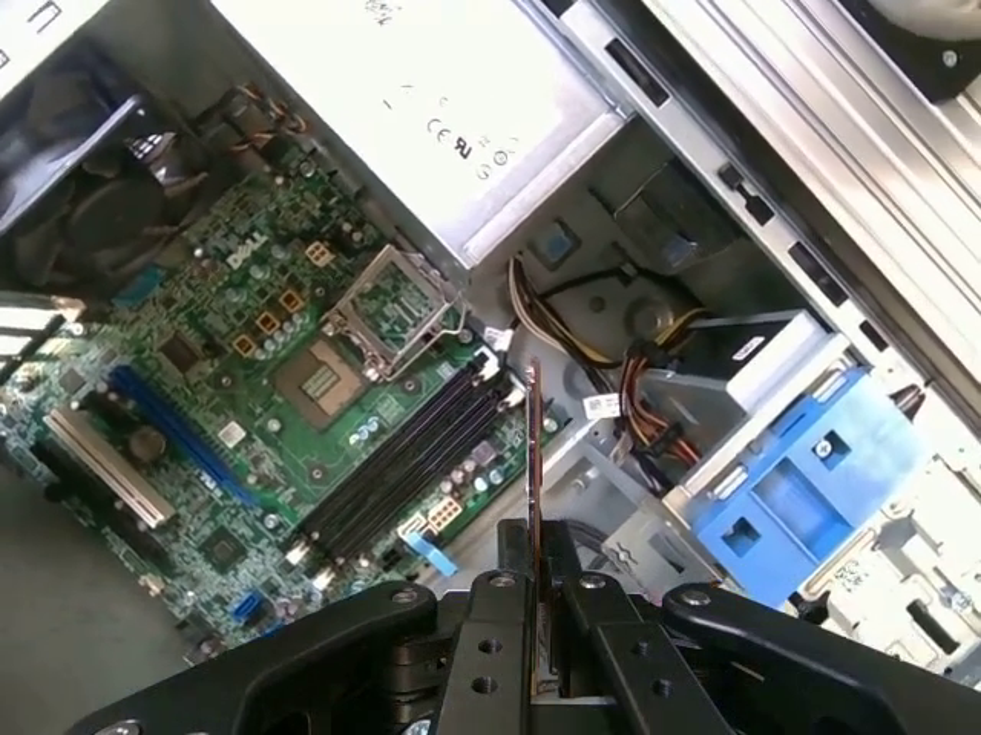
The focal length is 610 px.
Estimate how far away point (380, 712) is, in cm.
10.5
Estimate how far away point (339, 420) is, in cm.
35.4
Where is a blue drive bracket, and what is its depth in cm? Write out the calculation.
Location: (843, 450)
Endpoints: (724, 564), (892, 404)
Size in the image = √((892 - 724)² + (564 - 404)²) = 232 px
Actual size ≈ 8.1 cm
Depth = focal length × actual size / size in the image = 610 × 8.1 / 232 = 21.3 cm
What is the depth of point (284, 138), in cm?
34.3
